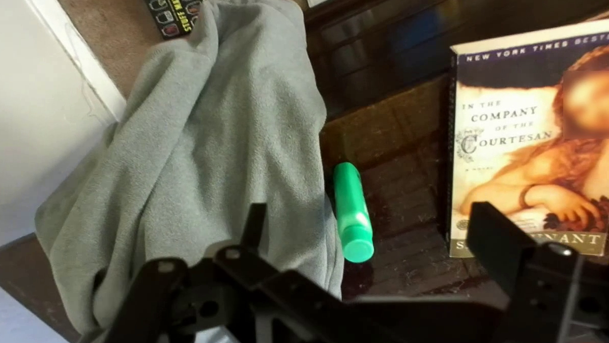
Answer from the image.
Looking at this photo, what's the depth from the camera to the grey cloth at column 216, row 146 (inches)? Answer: 12.5 inches
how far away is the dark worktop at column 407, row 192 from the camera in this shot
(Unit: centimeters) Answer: 35.6 centimeters
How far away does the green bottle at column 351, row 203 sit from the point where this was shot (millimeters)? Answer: 287 millimeters
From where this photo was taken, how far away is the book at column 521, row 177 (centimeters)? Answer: 31.5 centimeters
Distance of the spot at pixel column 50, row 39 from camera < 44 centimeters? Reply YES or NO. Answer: NO
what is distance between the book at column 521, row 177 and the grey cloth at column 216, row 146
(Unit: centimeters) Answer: 25.7 centimeters
